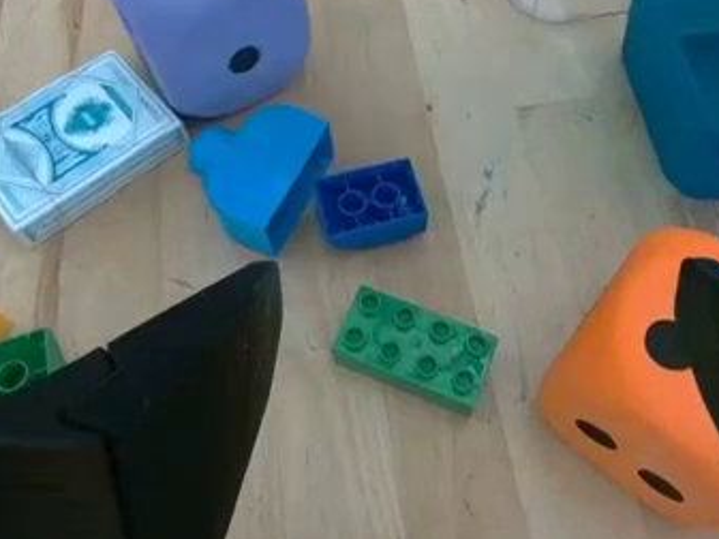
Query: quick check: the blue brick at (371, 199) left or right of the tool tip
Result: left
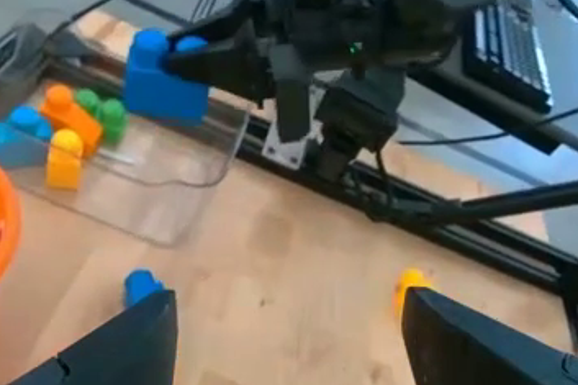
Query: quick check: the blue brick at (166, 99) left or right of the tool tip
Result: left
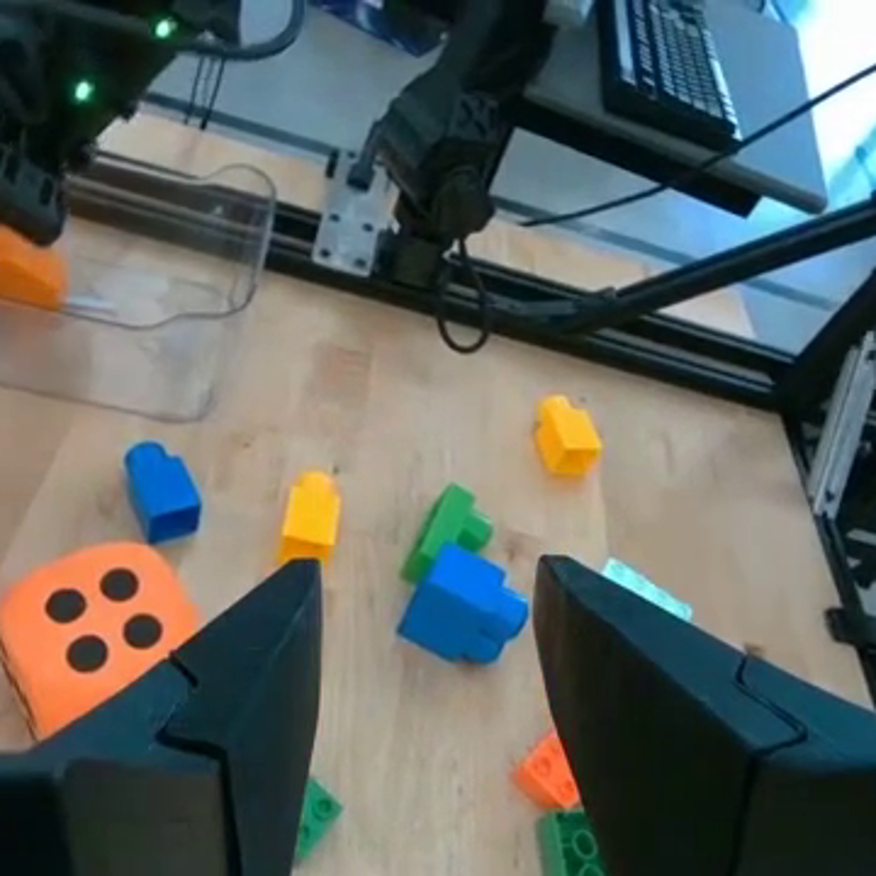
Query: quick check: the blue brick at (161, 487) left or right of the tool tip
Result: left
